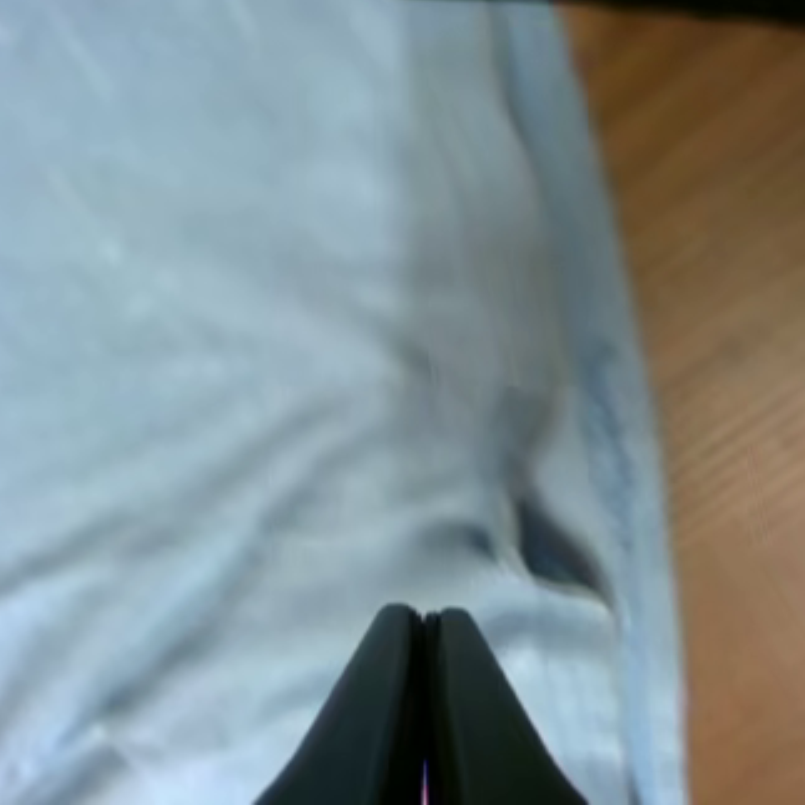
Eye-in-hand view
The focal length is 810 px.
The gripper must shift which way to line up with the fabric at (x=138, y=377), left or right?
Left.
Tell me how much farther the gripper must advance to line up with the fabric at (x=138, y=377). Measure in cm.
8.6 cm.
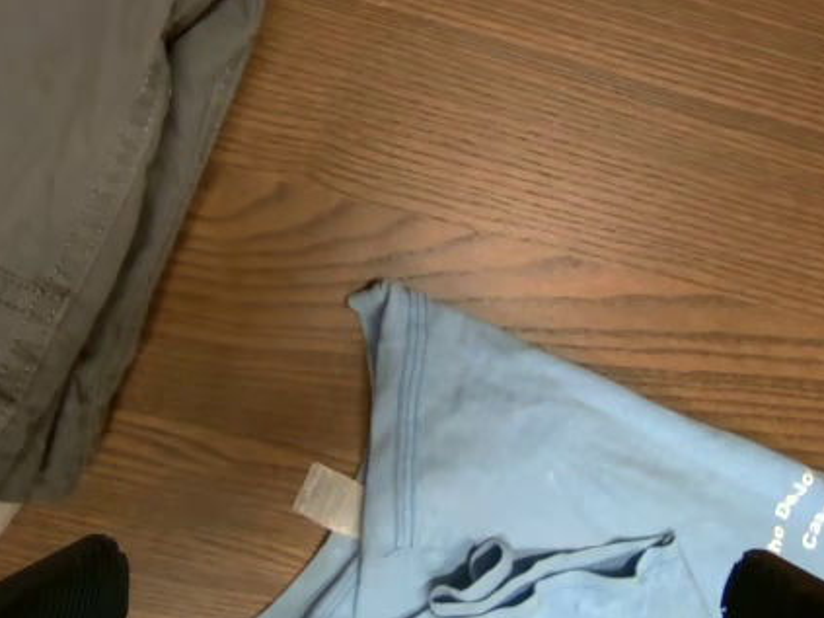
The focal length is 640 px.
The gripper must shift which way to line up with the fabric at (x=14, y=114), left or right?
Left.
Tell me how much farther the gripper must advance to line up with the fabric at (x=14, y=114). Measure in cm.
14.0 cm.
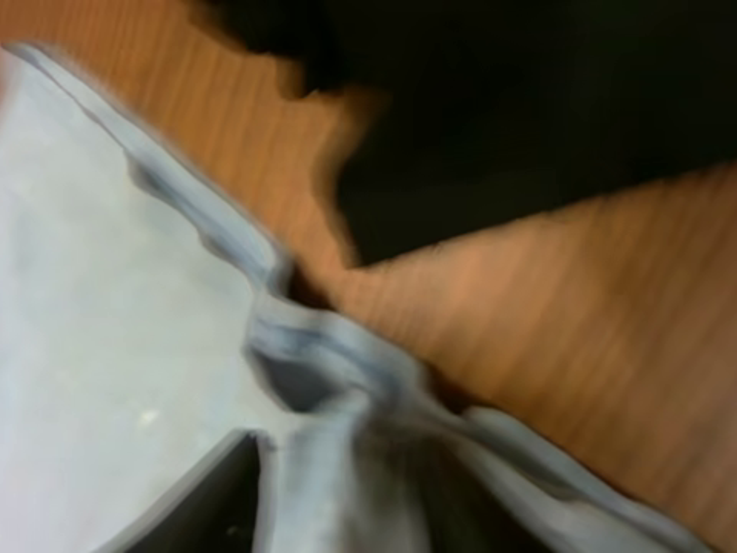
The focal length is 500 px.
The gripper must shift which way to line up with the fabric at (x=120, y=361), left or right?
Left.
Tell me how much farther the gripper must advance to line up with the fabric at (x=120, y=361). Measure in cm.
7.9 cm.
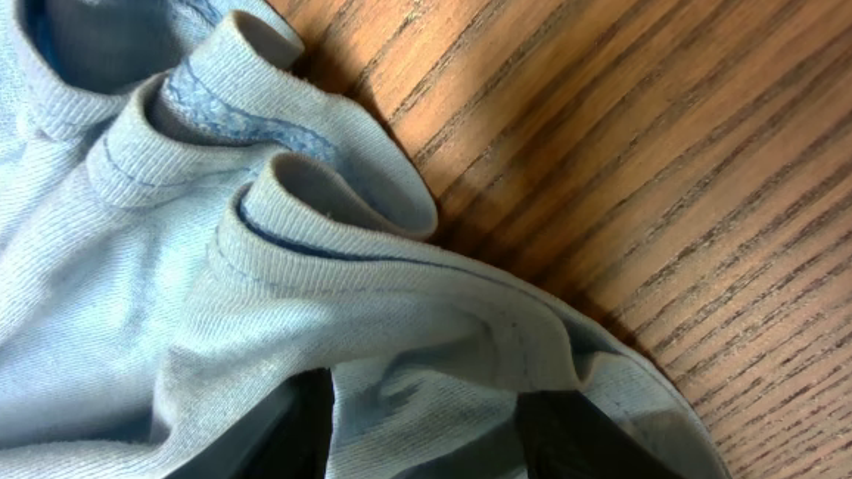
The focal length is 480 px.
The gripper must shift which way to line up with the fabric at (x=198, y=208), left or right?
Left.
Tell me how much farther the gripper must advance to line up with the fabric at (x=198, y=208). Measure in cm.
1.1 cm.
